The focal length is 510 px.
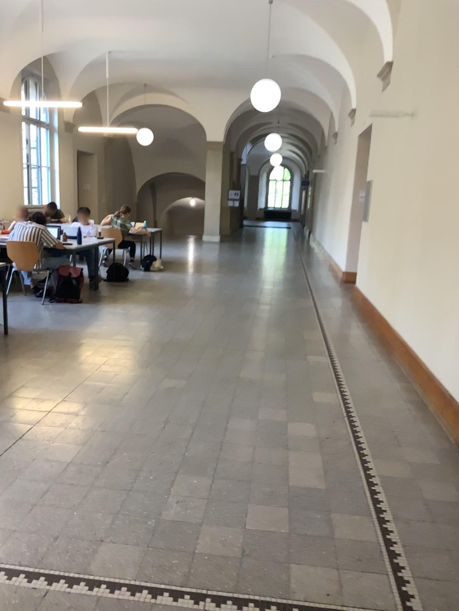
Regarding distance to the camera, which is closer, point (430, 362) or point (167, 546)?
point (167, 546)

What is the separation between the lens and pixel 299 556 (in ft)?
7.04

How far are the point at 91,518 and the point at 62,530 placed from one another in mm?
140

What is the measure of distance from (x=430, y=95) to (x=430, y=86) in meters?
0.08

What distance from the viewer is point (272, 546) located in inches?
86.6

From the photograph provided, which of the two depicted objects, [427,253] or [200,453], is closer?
[200,453]

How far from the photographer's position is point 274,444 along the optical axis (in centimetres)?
316

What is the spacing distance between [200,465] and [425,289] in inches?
103

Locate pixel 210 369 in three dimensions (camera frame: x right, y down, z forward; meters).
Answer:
(-0.16, 0.61, 4.38)

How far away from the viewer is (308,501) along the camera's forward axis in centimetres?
257

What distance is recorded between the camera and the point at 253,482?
272 cm

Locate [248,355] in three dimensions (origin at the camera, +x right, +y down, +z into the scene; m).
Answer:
(0.19, 0.53, 4.78)

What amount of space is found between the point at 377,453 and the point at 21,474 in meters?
2.03

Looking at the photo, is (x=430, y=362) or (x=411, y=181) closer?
(x=430, y=362)

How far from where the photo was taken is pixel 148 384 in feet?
13.1

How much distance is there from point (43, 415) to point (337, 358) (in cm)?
270

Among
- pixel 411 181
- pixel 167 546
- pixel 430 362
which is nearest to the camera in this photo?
pixel 167 546

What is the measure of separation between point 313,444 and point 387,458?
445 mm

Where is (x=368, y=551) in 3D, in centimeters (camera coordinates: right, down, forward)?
(60, 109, 221)

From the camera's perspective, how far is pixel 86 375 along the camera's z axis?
413cm

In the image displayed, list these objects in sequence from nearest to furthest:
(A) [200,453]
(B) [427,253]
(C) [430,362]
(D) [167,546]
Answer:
1. (D) [167,546]
2. (A) [200,453]
3. (C) [430,362]
4. (B) [427,253]

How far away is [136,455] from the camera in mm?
2924

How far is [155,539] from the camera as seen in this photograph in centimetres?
222
